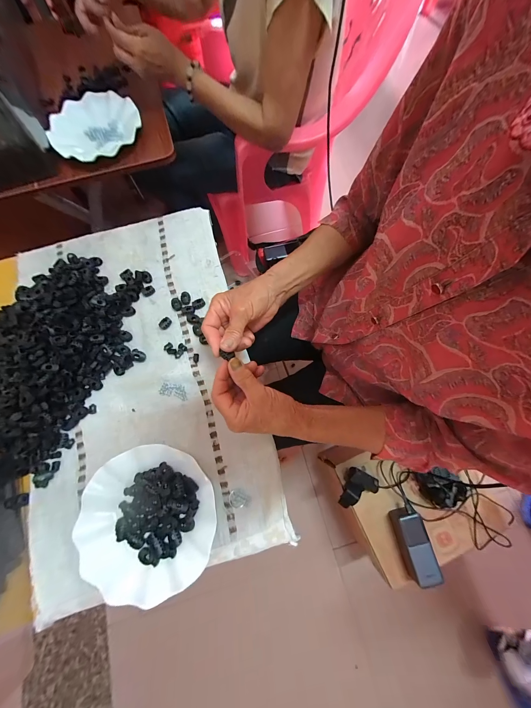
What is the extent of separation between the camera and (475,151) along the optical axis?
0.601 feet

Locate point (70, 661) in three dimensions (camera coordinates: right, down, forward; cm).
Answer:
(-54.9, 86.2, 68.7)

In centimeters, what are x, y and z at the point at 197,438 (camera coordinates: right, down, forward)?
(-10.4, 12.9, 37.2)

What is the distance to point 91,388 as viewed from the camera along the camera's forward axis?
39.7 centimetres

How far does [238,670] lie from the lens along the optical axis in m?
1.119

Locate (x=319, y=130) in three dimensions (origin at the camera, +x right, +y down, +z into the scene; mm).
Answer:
(127, -523, 573)

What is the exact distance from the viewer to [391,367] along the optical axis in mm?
318

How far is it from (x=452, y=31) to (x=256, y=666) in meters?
1.935

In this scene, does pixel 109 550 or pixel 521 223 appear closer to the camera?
pixel 521 223

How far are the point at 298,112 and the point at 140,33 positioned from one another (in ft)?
1.004

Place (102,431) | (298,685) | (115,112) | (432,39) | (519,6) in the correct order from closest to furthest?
(519,6)
(102,431)
(115,112)
(298,685)
(432,39)

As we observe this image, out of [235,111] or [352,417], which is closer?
[352,417]

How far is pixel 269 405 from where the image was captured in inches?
11.43

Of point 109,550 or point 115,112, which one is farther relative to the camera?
point 115,112

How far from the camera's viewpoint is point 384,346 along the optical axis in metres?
0.319

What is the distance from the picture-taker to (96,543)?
32.3 centimetres

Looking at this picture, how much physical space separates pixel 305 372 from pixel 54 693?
1.121 m

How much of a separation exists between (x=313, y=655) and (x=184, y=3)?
2352mm

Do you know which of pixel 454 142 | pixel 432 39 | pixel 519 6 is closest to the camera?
pixel 519 6

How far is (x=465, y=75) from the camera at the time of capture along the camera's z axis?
0.571 feet

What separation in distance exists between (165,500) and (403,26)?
3.120ft

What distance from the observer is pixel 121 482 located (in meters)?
0.349

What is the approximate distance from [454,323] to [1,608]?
652 millimetres
